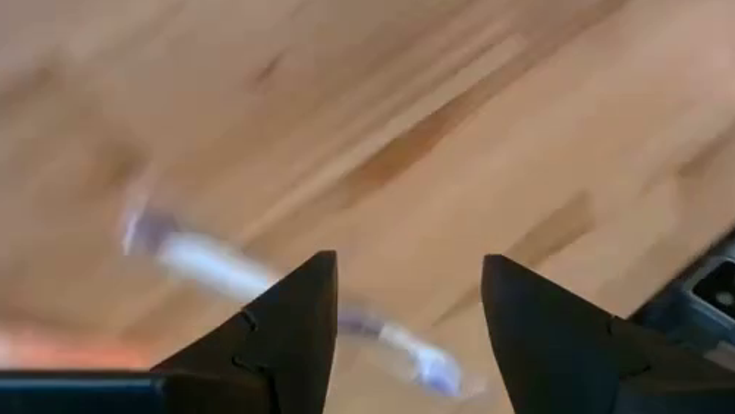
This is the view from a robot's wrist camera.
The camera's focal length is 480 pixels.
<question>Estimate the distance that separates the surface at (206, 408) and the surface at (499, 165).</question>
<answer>206mm</answer>
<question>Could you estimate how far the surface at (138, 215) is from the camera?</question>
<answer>158mm</answer>
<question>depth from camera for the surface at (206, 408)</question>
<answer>38mm</answer>
